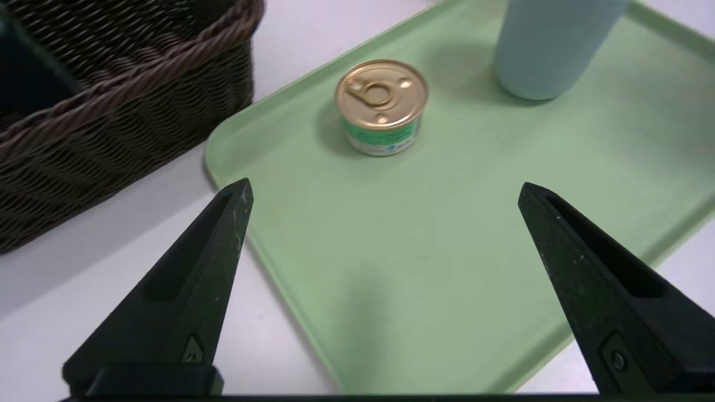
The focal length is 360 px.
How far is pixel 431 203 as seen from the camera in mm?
254

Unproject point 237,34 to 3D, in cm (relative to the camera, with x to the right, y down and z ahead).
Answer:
(-7.0, -9.9, 21.0)

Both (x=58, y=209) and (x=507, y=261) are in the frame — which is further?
(x=58, y=209)

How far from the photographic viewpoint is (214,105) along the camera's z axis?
26.8 cm

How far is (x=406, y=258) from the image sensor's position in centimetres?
23.8

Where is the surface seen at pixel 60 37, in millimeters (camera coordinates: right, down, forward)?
(-255, -142, 306)

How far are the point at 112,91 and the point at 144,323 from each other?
17.8 cm

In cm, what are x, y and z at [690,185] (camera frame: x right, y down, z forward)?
(22.6, -1.2, 24.2)

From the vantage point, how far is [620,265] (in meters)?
0.084

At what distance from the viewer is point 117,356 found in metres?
0.062

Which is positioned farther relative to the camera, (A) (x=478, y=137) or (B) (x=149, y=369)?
(A) (x=478, y=137)

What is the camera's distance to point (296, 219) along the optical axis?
0.847 ft

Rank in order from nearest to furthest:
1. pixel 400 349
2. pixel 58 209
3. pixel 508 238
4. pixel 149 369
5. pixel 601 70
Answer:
1. pixel 149 369
2. pixel 400 349
3. pixel 508 238
4. pixel 58 209
5. pixel 601 70

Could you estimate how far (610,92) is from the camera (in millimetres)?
283

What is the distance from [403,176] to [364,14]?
0.193 m

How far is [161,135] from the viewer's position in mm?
259

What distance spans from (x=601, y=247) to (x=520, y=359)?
5.65 inches

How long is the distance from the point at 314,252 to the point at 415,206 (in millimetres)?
77

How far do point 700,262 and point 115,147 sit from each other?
1.250 feet

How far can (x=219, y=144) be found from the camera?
289mm

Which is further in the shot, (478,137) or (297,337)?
(478,137)

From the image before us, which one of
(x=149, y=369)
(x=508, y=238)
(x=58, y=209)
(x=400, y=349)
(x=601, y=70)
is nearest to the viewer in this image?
(x=149, y=369)

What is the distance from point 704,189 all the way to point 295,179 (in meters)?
0.282
